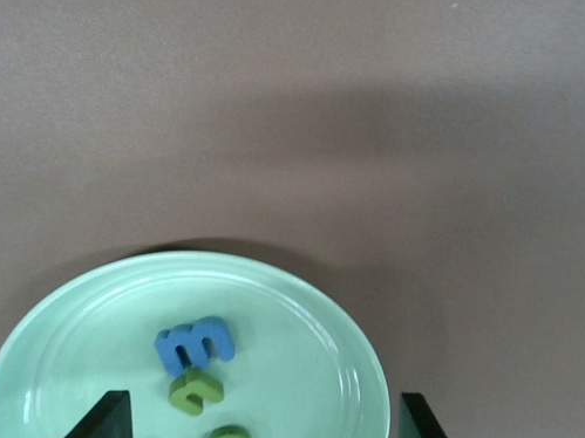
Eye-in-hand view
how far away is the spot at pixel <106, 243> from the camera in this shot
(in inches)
It's 8.7 in away.
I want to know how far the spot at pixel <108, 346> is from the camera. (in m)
0.230 m from the camera.
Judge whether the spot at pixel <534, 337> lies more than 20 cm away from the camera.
yes
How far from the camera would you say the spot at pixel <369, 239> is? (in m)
Depth: 0.233 m.
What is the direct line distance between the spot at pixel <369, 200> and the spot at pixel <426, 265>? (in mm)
Somewhere around 48 mm.
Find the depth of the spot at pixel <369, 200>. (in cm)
Depth: 22.8 cm.
